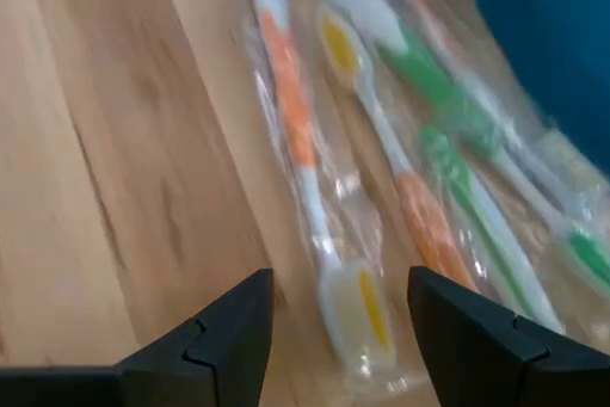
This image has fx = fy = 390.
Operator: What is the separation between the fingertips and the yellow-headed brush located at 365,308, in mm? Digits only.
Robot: 16
